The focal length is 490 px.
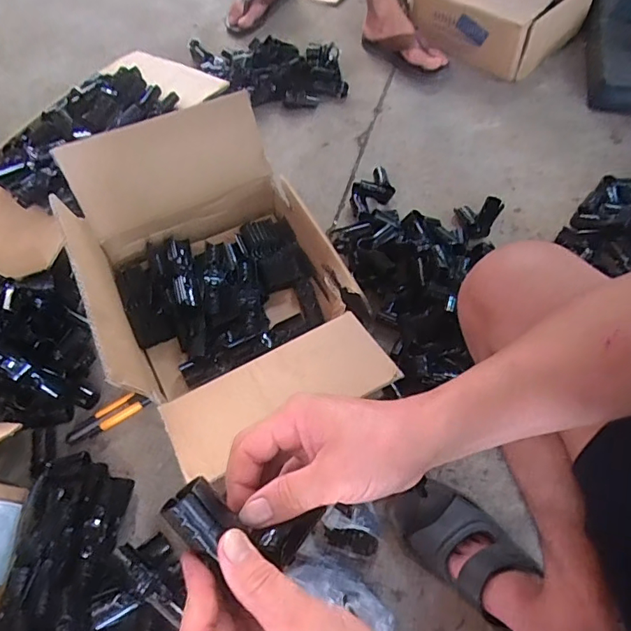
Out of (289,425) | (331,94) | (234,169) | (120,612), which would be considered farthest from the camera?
(331,94)

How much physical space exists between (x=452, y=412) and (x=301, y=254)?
0.590 metres

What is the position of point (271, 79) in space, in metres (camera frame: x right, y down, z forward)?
(-0.113, -0.610, 1.258)

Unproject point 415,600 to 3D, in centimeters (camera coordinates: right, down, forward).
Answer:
(13.0, 37.2, 63.3)

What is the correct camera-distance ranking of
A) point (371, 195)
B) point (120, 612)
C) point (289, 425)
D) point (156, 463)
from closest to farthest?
1. point (289, 425)
2. point (120, 612)
3. point (156, 463)
4. point (371, 195)

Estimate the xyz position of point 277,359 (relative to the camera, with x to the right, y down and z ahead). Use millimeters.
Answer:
(-52, 61, 669)

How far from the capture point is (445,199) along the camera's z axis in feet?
3.214

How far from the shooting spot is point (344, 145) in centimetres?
110.9

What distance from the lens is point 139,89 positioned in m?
1.011

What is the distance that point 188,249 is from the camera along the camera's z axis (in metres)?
0.830

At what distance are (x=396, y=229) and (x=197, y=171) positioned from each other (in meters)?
0.359

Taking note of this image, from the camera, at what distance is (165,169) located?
762mm

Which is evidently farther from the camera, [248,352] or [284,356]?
[248,352]

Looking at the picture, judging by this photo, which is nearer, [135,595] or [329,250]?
[135,595]

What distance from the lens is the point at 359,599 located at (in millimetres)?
576

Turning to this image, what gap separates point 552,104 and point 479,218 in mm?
485

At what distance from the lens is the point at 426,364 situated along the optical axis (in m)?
0.738

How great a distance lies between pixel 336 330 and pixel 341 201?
0.420 metres

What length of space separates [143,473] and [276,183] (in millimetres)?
527

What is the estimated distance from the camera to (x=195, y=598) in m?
0.269

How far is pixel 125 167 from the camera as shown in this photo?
2.403 ft

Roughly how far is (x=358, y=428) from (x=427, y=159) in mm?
897

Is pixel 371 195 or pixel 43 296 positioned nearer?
pixel 43 296
